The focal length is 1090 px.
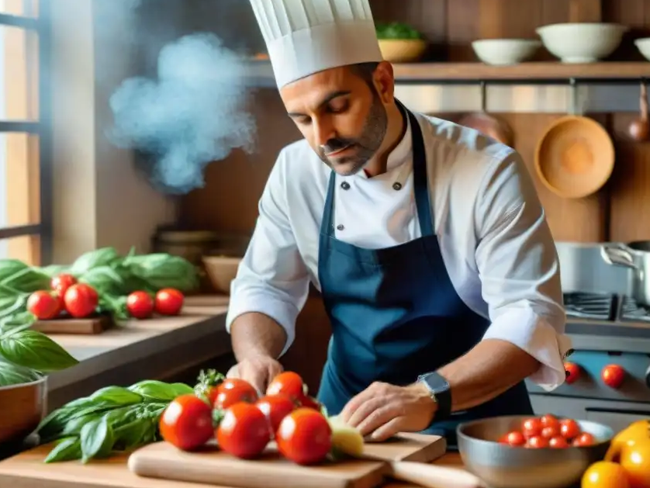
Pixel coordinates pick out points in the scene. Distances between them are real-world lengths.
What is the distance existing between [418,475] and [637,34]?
2.54 m

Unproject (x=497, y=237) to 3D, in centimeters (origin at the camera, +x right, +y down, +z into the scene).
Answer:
(34, -1, 214)

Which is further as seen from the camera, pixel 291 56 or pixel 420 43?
pixel 420 43

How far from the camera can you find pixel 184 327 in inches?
121

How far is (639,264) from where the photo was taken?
3.26m

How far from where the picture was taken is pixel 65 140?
3.59 meters

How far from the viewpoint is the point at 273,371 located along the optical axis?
2.08 metres

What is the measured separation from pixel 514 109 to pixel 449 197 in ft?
5.45

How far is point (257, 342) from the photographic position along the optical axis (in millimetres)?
2278

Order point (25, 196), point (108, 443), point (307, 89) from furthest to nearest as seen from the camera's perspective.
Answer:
point (25, 196) → point (307, 89) → point (108, 443)

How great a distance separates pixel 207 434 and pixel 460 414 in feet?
2.24

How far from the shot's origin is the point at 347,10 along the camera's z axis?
220cm

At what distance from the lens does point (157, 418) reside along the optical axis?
71.6 inches

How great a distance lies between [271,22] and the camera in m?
2.24

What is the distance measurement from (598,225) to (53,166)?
186 cm

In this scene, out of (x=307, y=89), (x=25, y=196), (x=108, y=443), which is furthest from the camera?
(x=25, y=196)

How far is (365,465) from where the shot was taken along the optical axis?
159cm

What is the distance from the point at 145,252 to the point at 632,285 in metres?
1.69

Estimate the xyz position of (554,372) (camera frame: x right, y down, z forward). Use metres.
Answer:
(0.43, 0.24, 2.04)

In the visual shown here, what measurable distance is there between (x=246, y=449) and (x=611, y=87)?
8.18ft

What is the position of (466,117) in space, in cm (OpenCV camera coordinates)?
(50, -45, 384)

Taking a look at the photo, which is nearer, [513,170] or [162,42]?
[513,170]

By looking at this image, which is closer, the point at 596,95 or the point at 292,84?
the point at 292,84
